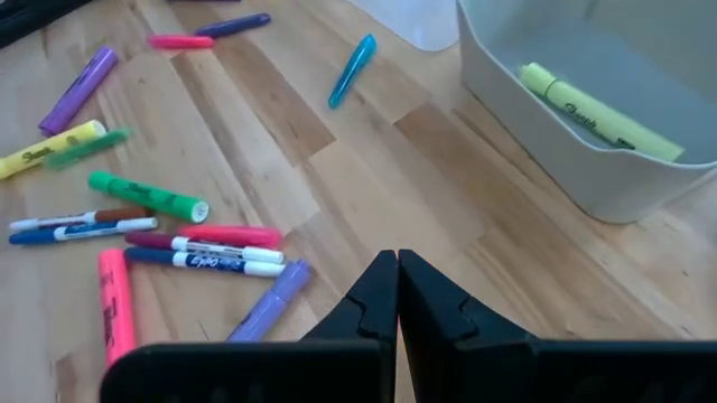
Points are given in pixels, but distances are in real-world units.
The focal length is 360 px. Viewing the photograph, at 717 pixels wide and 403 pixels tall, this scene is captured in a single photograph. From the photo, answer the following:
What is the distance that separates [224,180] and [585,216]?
0.274 m

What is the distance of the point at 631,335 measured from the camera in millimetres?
201

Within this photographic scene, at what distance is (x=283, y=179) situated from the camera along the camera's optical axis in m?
0.296

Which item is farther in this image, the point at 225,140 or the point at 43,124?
the point at 43,124

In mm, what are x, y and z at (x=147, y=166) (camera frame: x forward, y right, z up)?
(334, -200, 34)

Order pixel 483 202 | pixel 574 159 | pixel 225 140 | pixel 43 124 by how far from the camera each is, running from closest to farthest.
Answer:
1. pixel 574 159
2. pixel 483 202
3. pixel 225 140
4. pixel 43 124

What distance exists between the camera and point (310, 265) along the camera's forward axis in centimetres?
25.7

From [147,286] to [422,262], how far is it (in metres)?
0.258

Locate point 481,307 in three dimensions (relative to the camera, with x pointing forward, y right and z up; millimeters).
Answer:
(70, 22, -20)

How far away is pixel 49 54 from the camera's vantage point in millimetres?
461

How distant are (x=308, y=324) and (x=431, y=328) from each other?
0.186 meters

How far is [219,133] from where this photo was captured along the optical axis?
336 millimetres

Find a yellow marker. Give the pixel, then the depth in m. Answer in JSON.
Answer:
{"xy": [599, 112], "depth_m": 0.245}

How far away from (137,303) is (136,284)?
1.6 cm

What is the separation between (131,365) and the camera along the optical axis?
3.5 cm

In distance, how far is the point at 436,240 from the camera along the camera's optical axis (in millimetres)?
249

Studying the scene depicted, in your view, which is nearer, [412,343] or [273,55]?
[412,343]

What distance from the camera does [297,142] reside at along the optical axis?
1.026 ft
